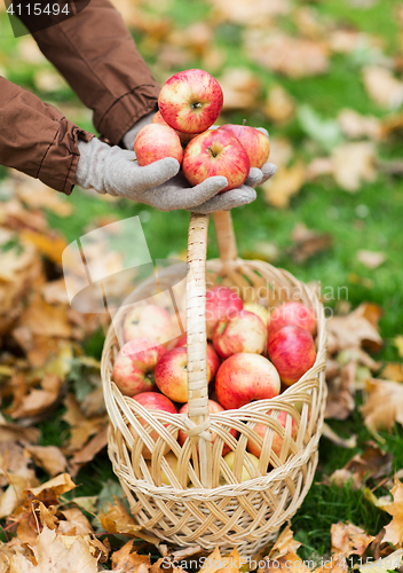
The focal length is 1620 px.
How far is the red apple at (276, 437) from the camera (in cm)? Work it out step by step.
Edges: (286, 412), (249, 452)
Actual span ≈ 6.0 cm
Apparent span = √((286 − 249)² + (452 − 412)²) = 54 px
Distance from the camera = focal length × actual span / apparent span = 1620 × 6.0 / 54 = 180.0 cm
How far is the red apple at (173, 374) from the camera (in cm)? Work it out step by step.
Edges: (175, 347), (177, 402)
Actual span ≈ 6.2 cm
Apparent span = √((177 − 175)² + (402 − 347)²) = 55 px
Distance from the camera = focal length × actual span / apparent span = 1620 × 6.2 / 55 = 182.6 cm
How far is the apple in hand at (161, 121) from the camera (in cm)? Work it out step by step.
Edges: (153, 116), (190, 139)
Actual span ≈ 4.9 cm
Apparent span = √((190 − 153)² + (139 − 116)²) = 44 px
Distance from the camera = focal length × actual span / apparent span = 1620 × 4.9 / 44 = 180.4 cm
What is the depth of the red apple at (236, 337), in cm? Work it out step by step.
Edges: (212, 335), (267, 335)
Actual span ≈ 6.3 cm
Apparent span = 267 − 212 = 55 px
Distance from the camera = focal length × actual span / apparent span = 1620 × 6.3 / 55 = 185.6 cm
